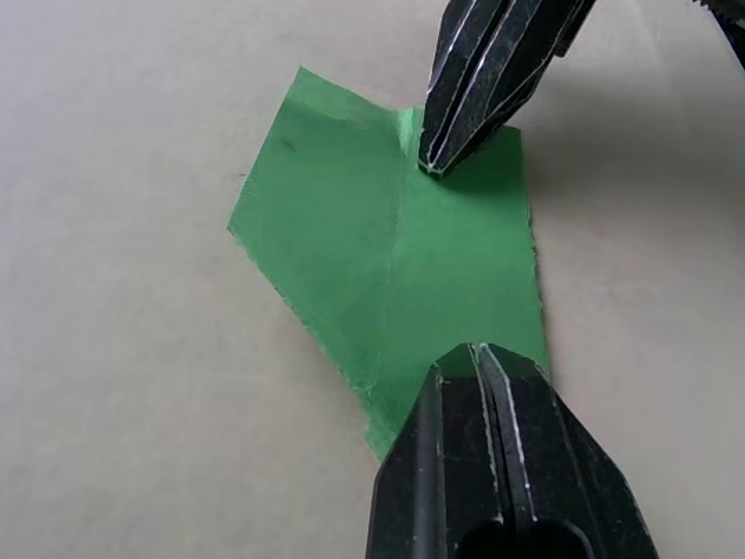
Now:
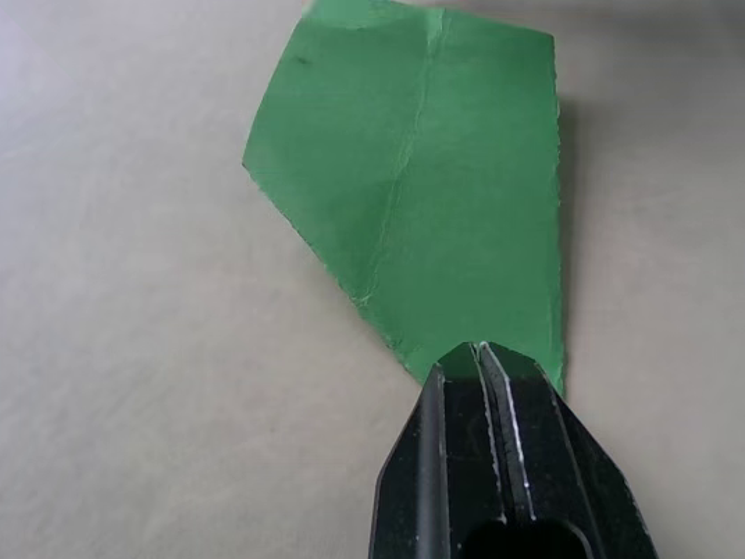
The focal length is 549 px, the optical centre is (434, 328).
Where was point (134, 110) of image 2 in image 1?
[71, 151]
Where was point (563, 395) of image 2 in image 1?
hidden
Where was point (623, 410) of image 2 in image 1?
hidden
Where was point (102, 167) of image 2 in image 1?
[36, 228]
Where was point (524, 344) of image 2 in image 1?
hidden
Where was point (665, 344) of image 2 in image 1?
[661, 462]
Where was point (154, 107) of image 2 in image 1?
[98, 150]
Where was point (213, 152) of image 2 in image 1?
[176, 217]
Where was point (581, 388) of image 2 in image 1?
hidden
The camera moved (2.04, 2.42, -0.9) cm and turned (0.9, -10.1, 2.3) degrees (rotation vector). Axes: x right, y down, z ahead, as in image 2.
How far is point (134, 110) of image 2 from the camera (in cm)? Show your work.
Match in image 1: (71, 151)
Lens distortion: small
Without the rotation = (71, 151) rotated by (-0.9, 10.1, -2.3) degrees = (192, 188)
Shift in y = 188 - 110 = 78 px
Pixels from centre = 188 - 328 = -140 px
Depth = (focal length × move down - pixels from centre × move ahead) / shift = (549 × 2.42 - (-140) × (-0.9)) / 78 = (1328.58 - 126) / 78 = 1202.58 / 78 = 15.4 cm
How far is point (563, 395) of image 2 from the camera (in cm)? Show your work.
Match in image 1: hidden, so can't triangulate
Estimated depth ≈ 10.3 cm
